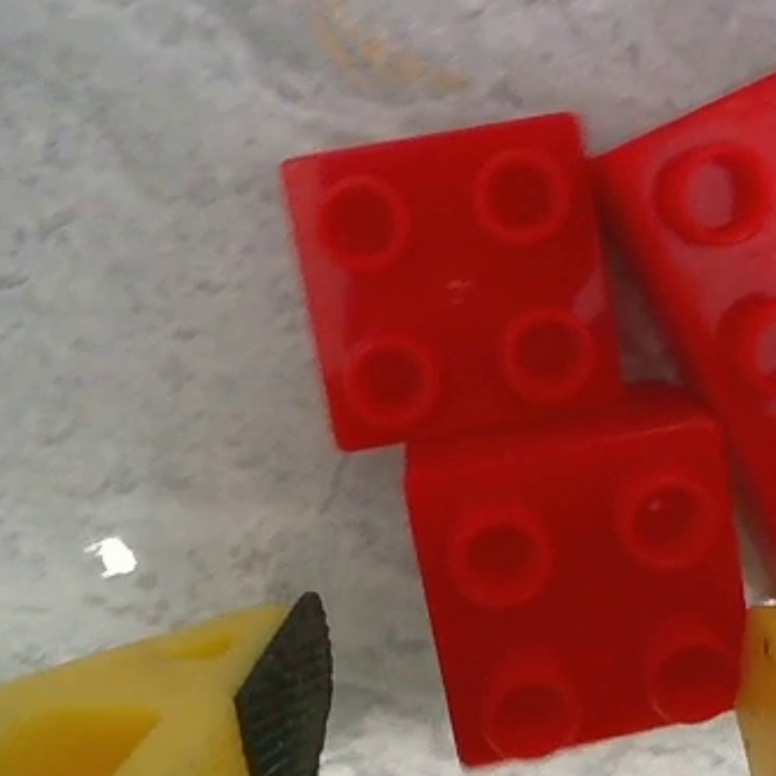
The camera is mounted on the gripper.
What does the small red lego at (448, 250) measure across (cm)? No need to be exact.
3 cm

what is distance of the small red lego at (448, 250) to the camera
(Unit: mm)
91 mm

